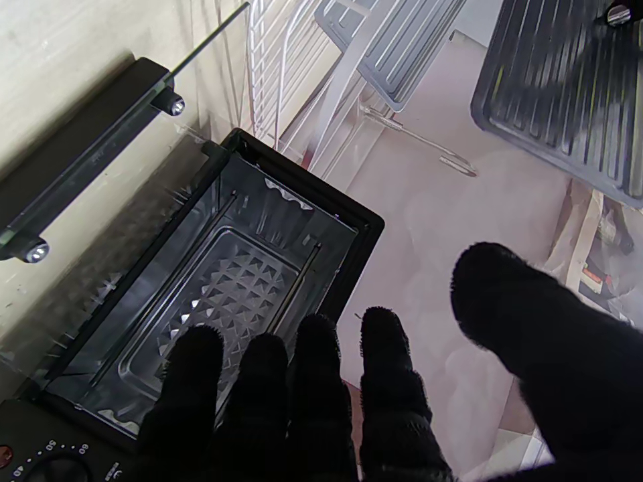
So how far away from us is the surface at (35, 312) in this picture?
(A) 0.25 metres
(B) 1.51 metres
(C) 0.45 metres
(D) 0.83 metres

A

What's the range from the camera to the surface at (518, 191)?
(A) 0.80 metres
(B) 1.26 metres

A

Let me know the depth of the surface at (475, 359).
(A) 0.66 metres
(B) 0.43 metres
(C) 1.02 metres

A

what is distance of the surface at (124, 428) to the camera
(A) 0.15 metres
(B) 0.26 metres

B

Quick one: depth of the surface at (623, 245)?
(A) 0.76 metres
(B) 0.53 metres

A

